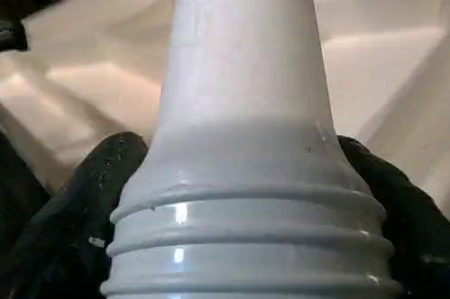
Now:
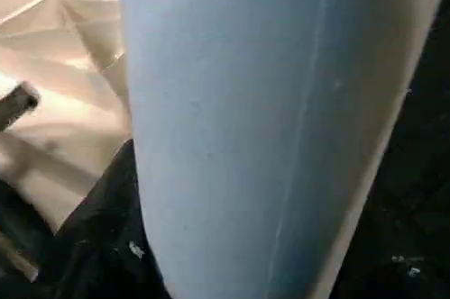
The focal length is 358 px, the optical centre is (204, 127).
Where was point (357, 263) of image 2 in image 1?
out of view
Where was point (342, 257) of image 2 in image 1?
out of view
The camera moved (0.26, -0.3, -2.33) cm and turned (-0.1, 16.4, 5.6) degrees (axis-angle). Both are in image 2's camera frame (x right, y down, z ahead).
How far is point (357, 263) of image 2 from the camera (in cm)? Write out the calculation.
Match in image 1: out of view, so can't triangulate
Depth by eye ≈ 6.5 cm
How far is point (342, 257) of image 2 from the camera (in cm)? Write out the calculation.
Match in image 1: out of view, so can't triangulate
Depth by eye ≈ 6.6 cm
